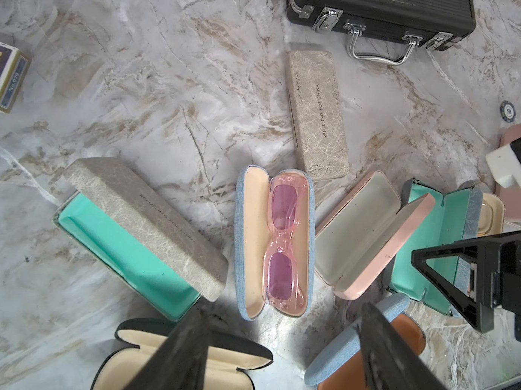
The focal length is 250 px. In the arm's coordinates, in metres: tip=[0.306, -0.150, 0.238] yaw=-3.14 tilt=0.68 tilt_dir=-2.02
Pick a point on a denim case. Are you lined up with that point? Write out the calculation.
Denim case: at (252, 243)
Going straight down, the gripper lands at: (222, 242)
Gap right in the picture ~ 0.033 m
Gap up in the picture ~ -0.001 m
Picture right, in the arm's axes = (cos(yaw), sin(yaw)) = (cos(-3.14), sin(-3.14)) = (-1.000, -0.002)
Picture up, in the arm's axes = (-sin(yaw), cos(yaw)) = (0.002, -1.000)
Move = gap right * picture right + gap up * picture up = 0.033 * (-1.000, -0.002) + (-0.001) * (0.002, -1.000) = (-0.033, 0.001) m
Goal = tip + move = (0.306, -0.150) + (-0.033, 0.001) = (0.273, -0.149) m
Length of the move = sqrt((-0.033)**2 + 0.001**2) = 0.033 m
Lined up (within 0.02 m)? 0.033 >= 0.02, so no
